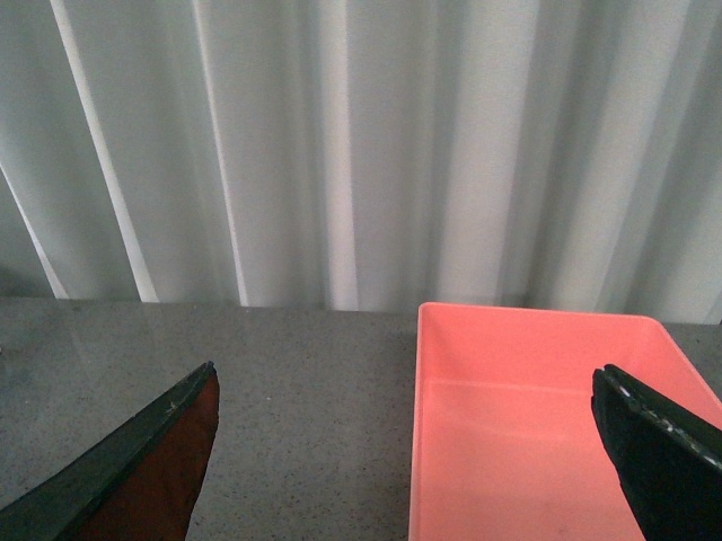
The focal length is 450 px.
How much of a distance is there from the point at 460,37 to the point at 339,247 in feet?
0.962

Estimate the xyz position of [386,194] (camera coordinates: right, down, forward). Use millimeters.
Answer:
(32, -107, 587)

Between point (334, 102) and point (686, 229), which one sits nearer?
point (334, 102)

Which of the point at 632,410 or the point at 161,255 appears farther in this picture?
the point at 161,255

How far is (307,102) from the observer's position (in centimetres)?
55.3

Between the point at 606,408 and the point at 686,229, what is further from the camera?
the point at 686,229

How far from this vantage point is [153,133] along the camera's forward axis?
1.892ft

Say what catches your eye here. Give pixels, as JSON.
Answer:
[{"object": "empty bin", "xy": [542, 428]}]

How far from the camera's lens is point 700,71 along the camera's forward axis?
0.491 metres

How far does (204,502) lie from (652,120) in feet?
1.983

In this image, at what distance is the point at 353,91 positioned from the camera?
0.511 metres

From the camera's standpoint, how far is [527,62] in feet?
1.585

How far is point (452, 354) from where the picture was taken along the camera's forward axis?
1.666ft

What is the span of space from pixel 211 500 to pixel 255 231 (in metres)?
0.345

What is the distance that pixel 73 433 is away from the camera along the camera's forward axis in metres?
0.471

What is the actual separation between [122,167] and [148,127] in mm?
62

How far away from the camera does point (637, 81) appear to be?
0.476m

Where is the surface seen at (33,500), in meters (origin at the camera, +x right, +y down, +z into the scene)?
(-0.046, 0.032, 0.062)
